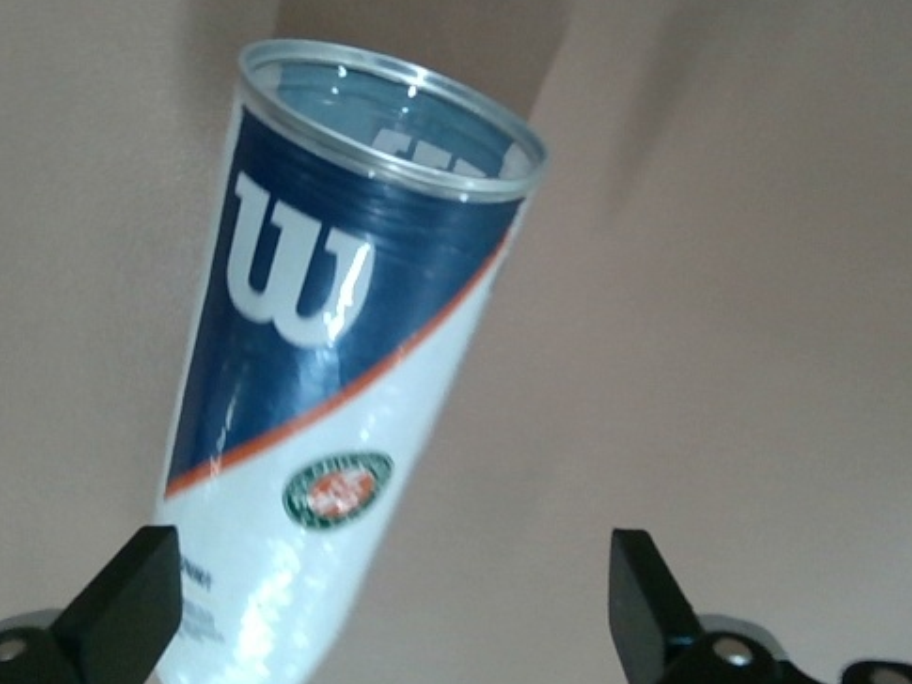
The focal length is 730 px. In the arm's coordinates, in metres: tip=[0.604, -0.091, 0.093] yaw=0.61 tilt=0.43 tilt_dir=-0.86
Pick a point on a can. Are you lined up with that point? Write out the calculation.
Can: at (380, 183)
Spot straight below the gripper: (396, 475)
Error right in the image ≈ 0.001 m
Error up in the image ≈ 0.085 m
Image right, in the arm's axes = (cos(yaw), sin(yaw)) = (cos(0.61), sin(0.61)) = (0.820, 0.573)
Image up, in the arm's axes = (-sin(yaw), cos(yaw)) = (-0.573, 0.820)
Move = error right × image right + error up × image up = 0.001 × (0.820, 0.573) + 0.085 × (-0.573, 0.820) = (-0.048, 0.070) m
Goal = tip + move = (0.604, -0.091) + (-0.048, 0.070) = (0.556, -0.021) m
Length of the move = √((-0.048)² + 0.070²) = 0.085 m
Lined up (within 0.02 m)? 0.085 ≥ 0.02, so no
